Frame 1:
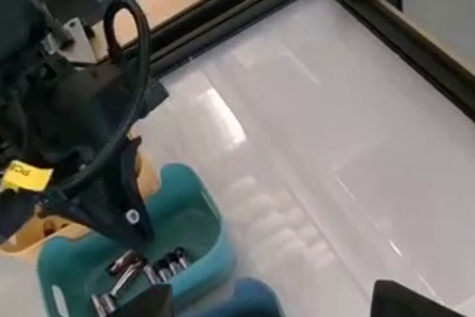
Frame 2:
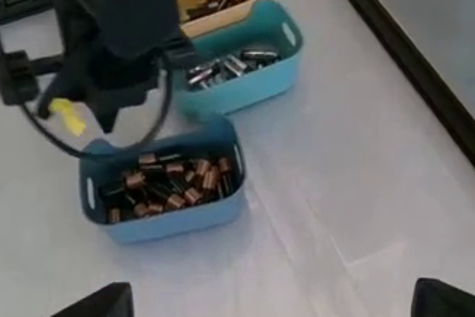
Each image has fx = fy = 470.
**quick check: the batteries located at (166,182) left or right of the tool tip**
For the batteries located at (166,182), it's left.

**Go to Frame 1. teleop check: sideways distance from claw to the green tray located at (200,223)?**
34 millimeters to the left, approximately.

